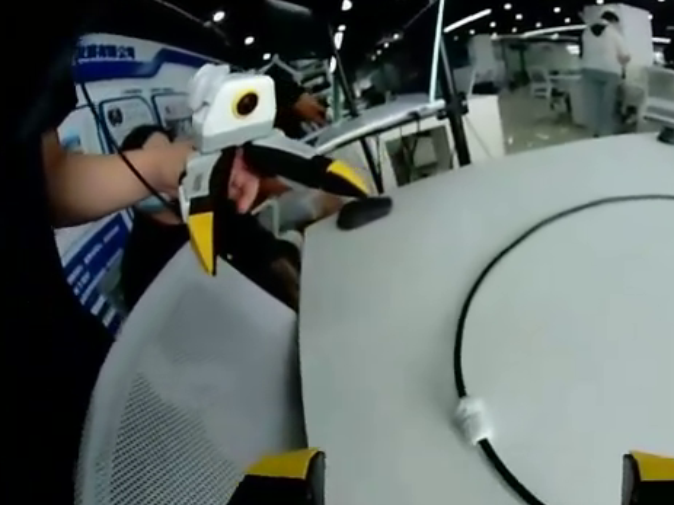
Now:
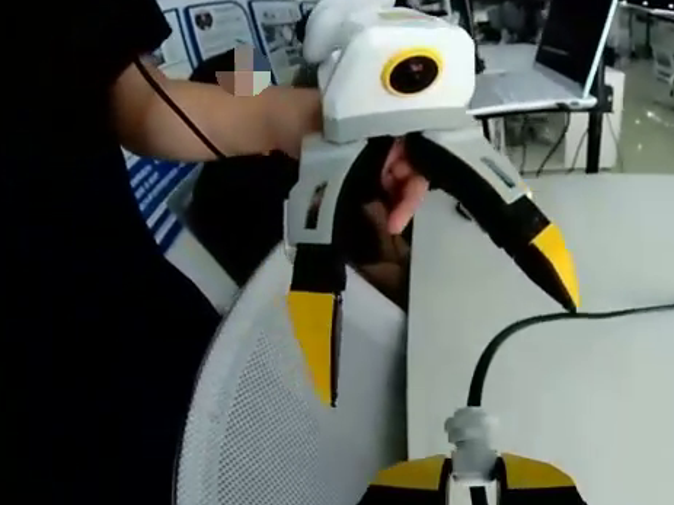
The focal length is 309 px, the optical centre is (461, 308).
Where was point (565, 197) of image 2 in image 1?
[438, 189]
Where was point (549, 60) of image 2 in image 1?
[406, 87]
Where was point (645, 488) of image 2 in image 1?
[587, 388]
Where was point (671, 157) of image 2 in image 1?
hidden
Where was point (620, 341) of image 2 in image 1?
[505, 270]
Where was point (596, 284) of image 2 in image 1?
[471, 238]
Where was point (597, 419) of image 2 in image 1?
[499, 338]
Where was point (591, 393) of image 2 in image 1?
[485, 318]
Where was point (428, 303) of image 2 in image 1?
[319, 298]
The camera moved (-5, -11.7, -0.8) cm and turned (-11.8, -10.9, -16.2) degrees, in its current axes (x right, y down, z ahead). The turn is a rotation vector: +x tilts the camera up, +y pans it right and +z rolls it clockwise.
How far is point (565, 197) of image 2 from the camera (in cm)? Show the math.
Same point in image 1: (438, 189)
Lens distortion: too large to triangulate
Depth ≈ 47.2 cm
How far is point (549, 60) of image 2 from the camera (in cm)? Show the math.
Same point in image 1: (406, 87)
Lens distortion: too large to triangulate
Depth ≈ 49.2 cm
